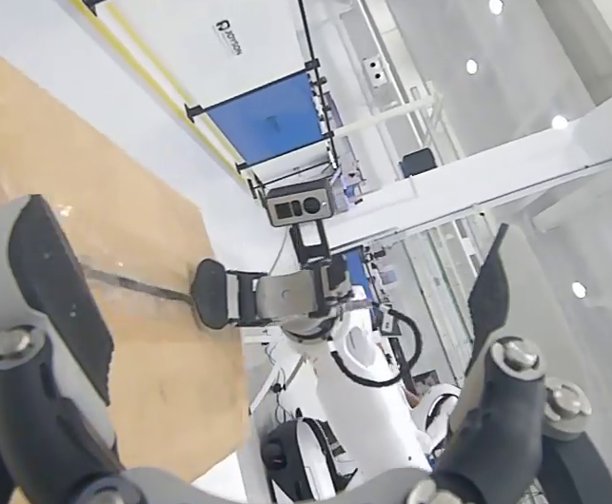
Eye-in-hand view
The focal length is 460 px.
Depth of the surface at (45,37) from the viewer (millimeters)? 1771 millimeters.
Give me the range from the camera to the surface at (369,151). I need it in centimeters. 679.1 centimeters.
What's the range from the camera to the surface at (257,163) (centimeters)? 479.6 centimeters.
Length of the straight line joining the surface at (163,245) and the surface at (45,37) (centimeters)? 195.7 centimeters.
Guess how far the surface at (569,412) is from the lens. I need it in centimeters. 8.6 centimeters.
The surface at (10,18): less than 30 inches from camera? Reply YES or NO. NO.
